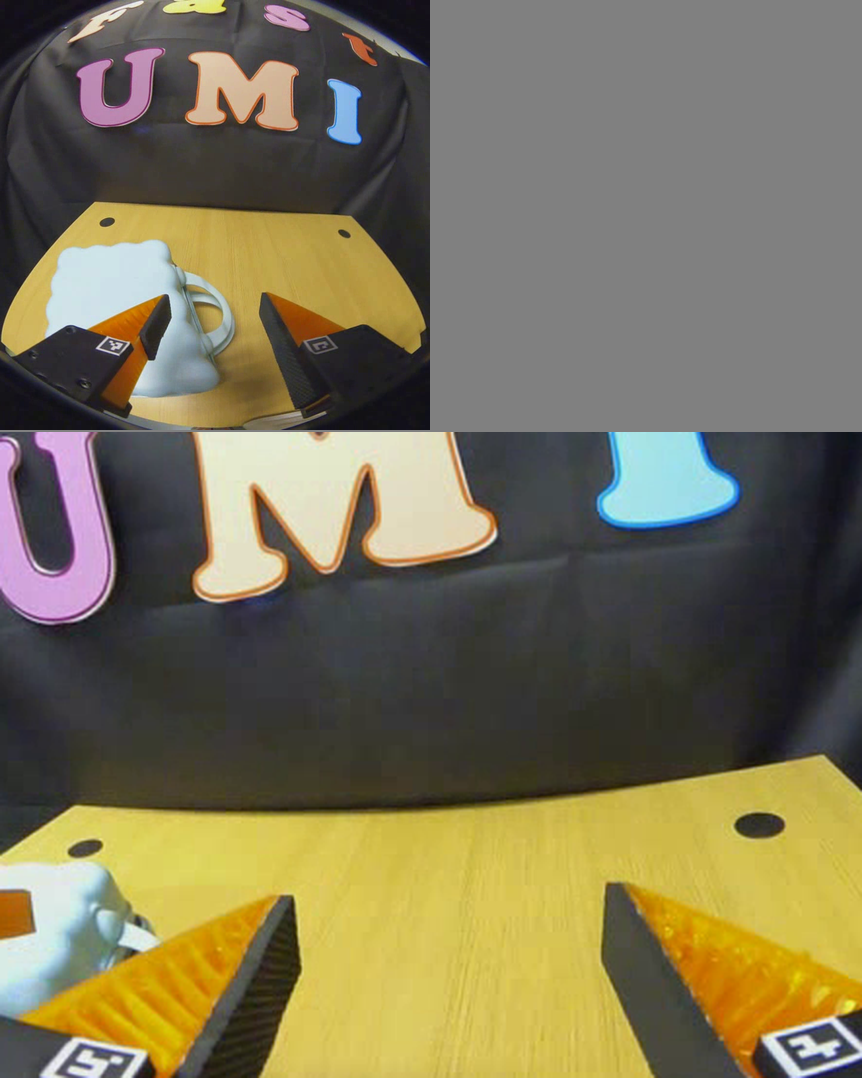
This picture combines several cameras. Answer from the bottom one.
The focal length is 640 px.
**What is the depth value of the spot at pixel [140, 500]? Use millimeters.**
roughly 694 mm

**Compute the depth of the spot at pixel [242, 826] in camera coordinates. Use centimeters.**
roughly 85.1 cm

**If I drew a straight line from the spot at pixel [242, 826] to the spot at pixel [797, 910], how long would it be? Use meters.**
roughly 0.696 m

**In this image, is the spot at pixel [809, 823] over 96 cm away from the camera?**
no

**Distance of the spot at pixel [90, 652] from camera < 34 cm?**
no

